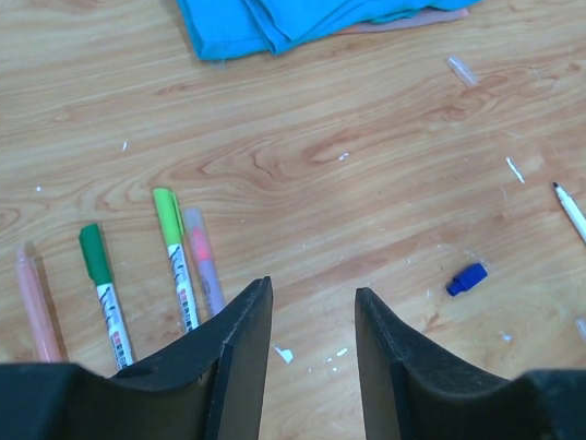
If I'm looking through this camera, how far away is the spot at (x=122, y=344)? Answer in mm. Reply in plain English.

From the viewpoint of this photo, the spot at (x=122, y=344) is 278 millimetres away.

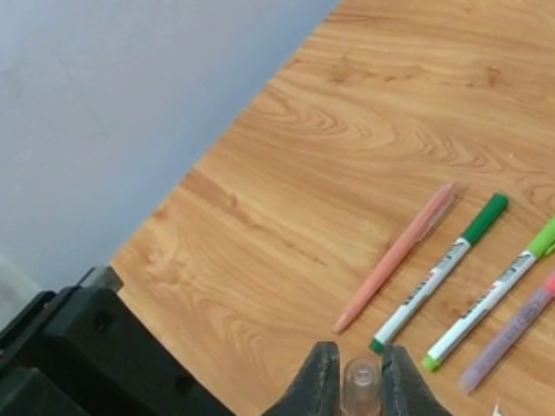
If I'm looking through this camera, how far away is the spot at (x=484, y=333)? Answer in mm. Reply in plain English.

From the viewpoint of this photo, the spot at (x=484, y=333) is 408 millimetres away.

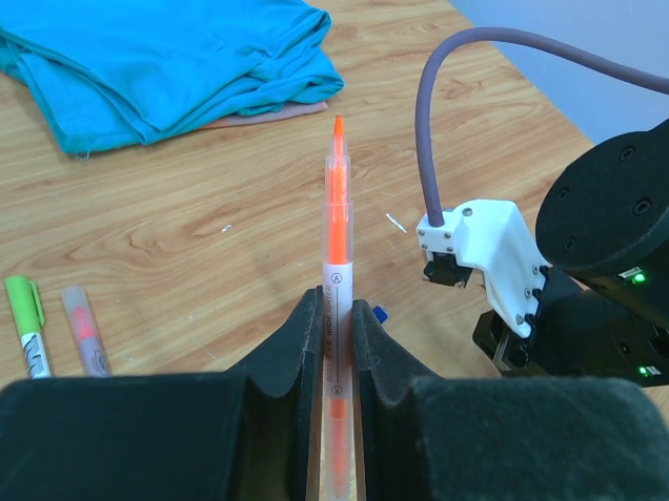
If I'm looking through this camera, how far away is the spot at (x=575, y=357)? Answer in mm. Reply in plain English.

From the viewpoint of this photo, the spot at (x=575, y=357) is 216 millimetres away.

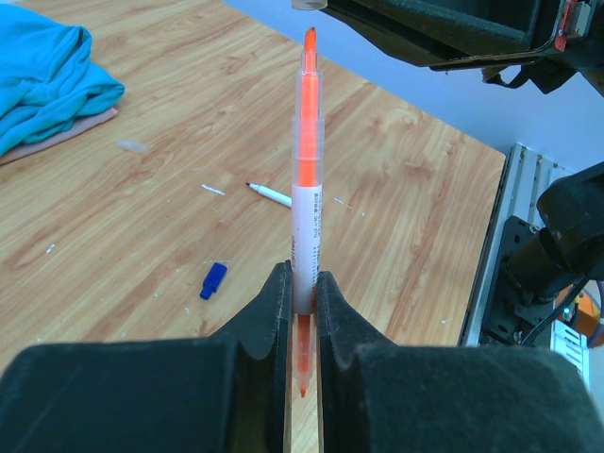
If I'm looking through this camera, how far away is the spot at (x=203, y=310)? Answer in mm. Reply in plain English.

From the viewpoint of this photo, the spot at (x=203, y=310) is 311 millimetres away.

